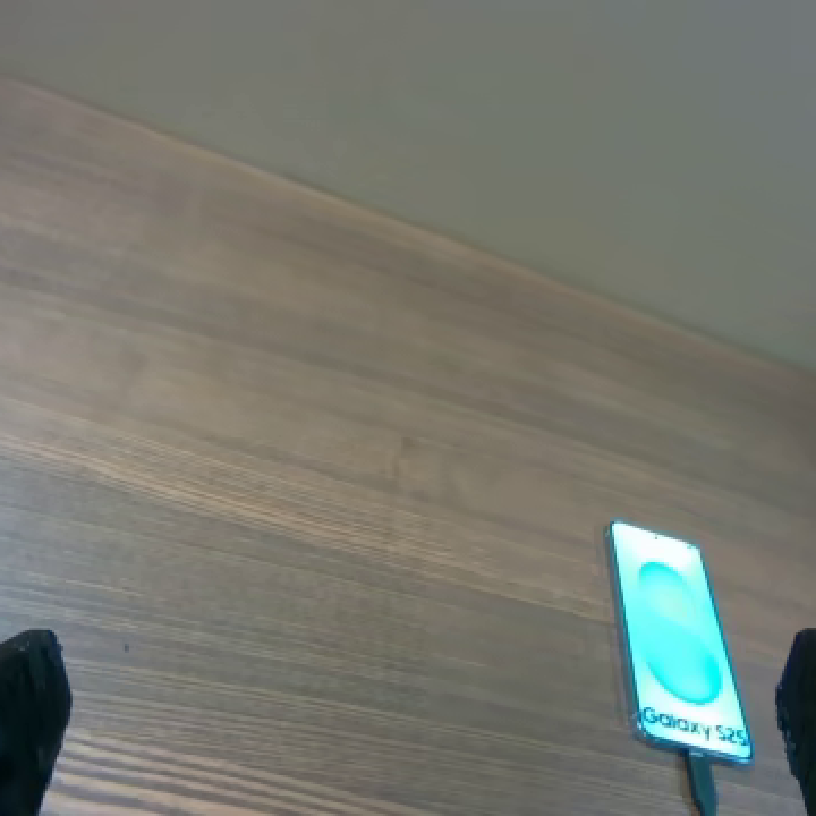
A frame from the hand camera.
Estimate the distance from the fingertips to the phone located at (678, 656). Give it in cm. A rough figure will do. 37 centimetres
